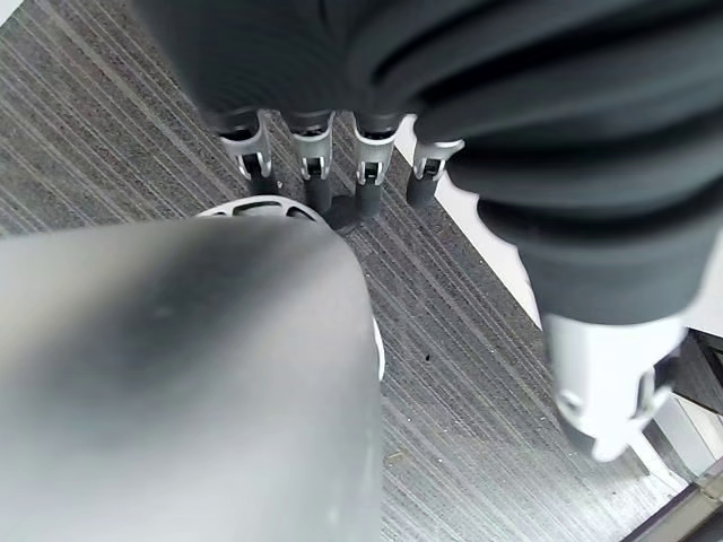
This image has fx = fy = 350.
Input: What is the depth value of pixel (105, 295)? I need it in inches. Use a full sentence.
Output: The distance from the camera to pixel (105, 295) is 3.2 in.
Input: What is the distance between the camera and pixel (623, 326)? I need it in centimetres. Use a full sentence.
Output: Along the camera's viewing axis, pixel (623, 326) is 6.6 cm out.
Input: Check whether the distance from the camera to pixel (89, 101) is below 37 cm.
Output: no
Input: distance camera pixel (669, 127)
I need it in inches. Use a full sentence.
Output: The range from the camera to pixel (669, 127) is 1.6 in.
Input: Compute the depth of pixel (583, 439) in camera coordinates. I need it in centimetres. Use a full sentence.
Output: From the lens, pixel (583, 439) is about 11.5 cm away.
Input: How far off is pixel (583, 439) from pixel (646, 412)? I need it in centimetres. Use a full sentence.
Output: Measured in 3D, the distance from pixel (646, 412) to pixel (583, 439) is 2.2 cm.
